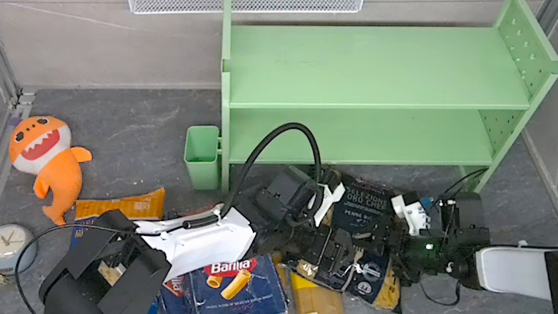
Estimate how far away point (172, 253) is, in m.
0.54
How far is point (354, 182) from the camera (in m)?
0.98
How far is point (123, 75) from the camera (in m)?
1.24
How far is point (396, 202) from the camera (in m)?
0.93
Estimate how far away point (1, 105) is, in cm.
125.0
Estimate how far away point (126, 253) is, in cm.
54.9
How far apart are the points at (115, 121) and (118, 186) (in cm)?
17.7
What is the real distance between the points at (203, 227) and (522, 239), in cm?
69.5
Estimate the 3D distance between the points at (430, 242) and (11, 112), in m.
0.98
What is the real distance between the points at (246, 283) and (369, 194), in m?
0.29
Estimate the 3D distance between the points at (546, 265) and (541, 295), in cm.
7.0
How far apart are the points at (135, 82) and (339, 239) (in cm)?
67.0
